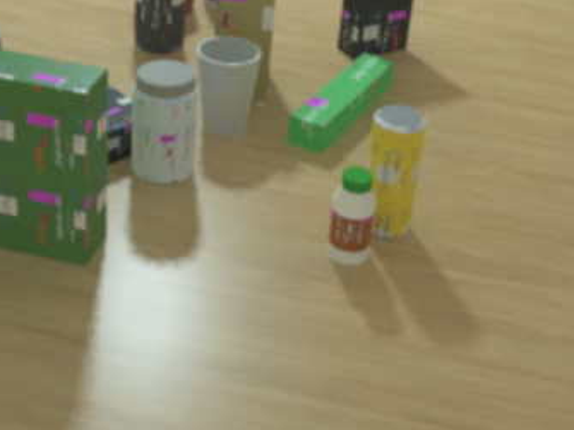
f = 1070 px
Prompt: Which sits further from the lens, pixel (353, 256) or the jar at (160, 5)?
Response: the jar at (160, 5)

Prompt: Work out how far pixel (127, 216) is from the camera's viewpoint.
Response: 111.0 centimetres

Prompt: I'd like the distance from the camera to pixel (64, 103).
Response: 94.1 centimetres

